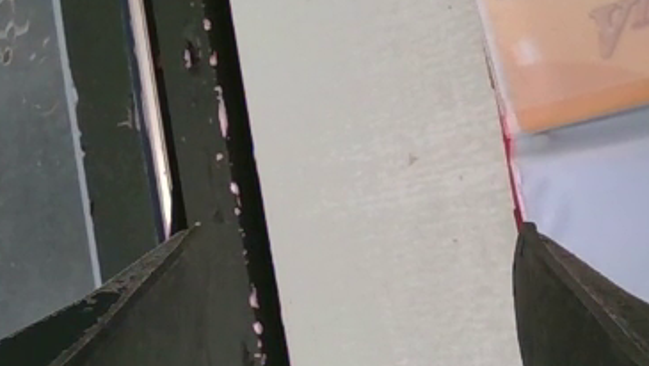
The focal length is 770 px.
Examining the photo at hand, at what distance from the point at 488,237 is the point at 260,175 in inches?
4.74

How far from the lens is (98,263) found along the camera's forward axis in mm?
444

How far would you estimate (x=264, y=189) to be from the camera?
35.9cm

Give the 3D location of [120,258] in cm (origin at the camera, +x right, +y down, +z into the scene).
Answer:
(-11.2, 4.1, 42.9)

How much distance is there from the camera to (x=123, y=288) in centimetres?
11.1

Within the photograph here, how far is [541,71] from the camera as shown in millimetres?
251

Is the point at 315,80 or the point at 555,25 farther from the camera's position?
the point at 315,80

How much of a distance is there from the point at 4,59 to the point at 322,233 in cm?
27.9

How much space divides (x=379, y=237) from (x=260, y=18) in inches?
4.60

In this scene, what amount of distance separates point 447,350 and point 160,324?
0.20 metres

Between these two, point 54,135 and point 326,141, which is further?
point 54,135

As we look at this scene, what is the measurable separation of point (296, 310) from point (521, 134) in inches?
5.61

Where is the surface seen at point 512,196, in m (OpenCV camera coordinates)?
(0.068, 0.005, 0.275)

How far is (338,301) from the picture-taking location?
1.095 feet

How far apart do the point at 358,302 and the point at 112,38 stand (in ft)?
0.67

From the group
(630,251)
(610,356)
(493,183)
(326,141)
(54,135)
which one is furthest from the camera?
(54,135)

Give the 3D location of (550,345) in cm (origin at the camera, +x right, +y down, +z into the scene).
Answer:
(3.6, 2.6, 12.0)

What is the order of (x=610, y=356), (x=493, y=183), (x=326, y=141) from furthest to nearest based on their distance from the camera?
(x=326, y=141)
(x=493, y=183)
(x=610, y=356)

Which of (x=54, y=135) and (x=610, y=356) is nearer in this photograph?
(x=610, y=356)

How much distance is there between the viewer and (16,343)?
3.70 inches

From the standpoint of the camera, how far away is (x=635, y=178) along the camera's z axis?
0.24m

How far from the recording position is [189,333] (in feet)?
0.44

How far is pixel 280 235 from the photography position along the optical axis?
1.161 feet
